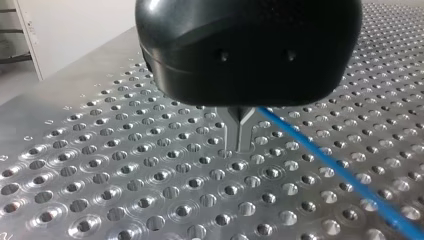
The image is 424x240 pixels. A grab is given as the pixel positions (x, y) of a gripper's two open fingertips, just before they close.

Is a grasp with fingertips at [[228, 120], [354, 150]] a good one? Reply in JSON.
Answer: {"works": true}

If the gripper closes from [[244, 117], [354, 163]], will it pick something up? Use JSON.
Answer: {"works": true}

